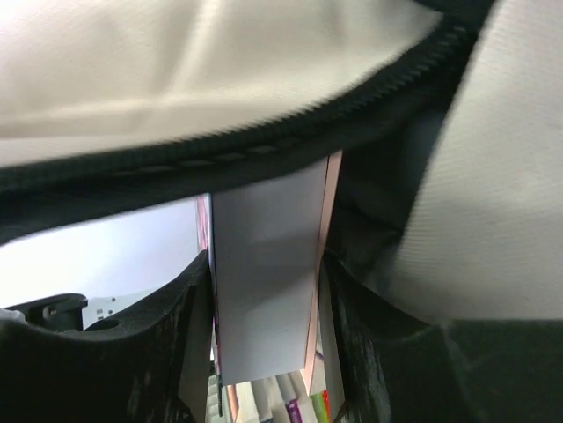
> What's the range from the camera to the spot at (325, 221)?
It's about 12.1 cm away.
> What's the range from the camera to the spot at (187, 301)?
It's about 9.5 cm away.
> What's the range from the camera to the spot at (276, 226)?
It's about 11.6 cm away.
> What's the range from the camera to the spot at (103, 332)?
It's about 6.6 cm away.
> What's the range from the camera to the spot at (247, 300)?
It's about 12.8 cm away.
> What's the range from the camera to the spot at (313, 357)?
It's about 15.3 cm away.
